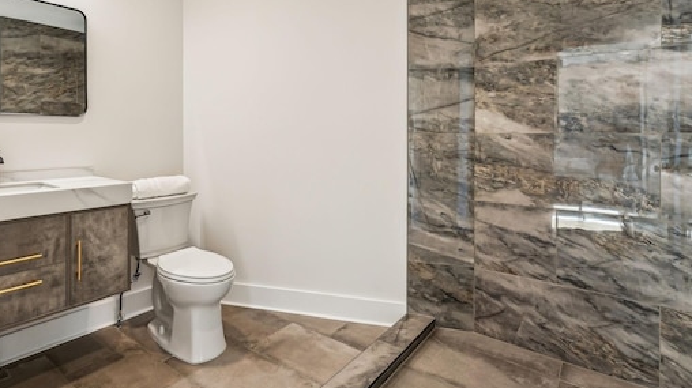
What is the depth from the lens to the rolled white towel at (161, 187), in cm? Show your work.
Opposite edges: (132, 190), (191, 183)
Physical span across the view: about 36.2 cm
Span in the image = sqrt((191 - 132)^2 + (190 - 183)^2) = 59 px
Focal length: about 410 px
Distance = focal length * physical span / span in the image = 410 * 36.2 / 59 = 251.6 cm
